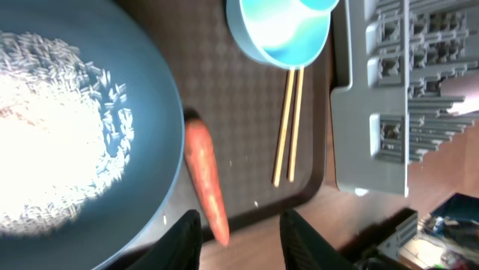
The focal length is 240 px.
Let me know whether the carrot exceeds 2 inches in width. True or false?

false

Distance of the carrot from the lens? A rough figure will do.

approximately 9 inches

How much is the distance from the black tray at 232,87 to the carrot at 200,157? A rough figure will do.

approximately 3 inches

